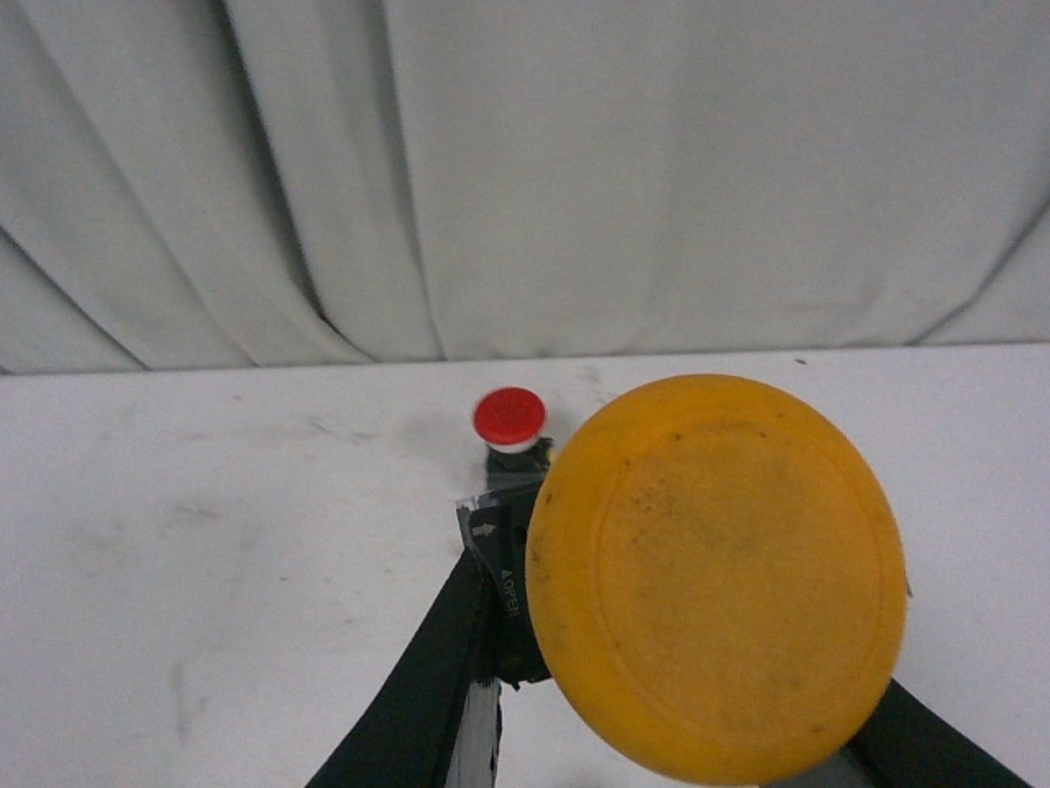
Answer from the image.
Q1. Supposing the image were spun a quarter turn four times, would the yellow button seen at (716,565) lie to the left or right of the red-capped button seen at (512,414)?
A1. right

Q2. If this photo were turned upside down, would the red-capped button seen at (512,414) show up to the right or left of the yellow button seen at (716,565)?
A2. right

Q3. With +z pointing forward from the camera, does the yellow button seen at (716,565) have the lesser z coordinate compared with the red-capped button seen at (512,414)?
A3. yes

